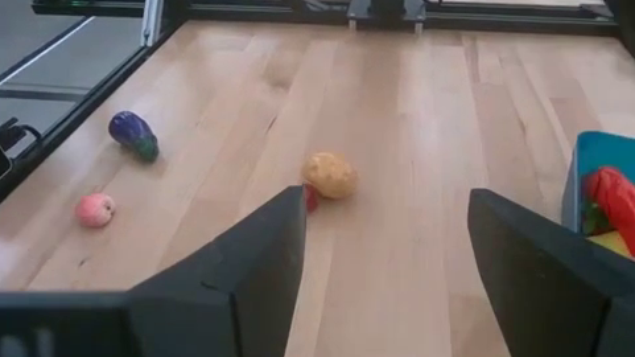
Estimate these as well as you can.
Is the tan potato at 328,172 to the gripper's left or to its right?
left

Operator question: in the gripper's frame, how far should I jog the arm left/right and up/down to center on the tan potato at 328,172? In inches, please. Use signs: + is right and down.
-1.0, 4.1

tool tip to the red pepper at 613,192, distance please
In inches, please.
11.2

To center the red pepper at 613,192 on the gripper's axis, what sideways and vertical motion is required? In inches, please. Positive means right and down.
7.6, 3.5

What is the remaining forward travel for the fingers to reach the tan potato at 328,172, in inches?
10.2

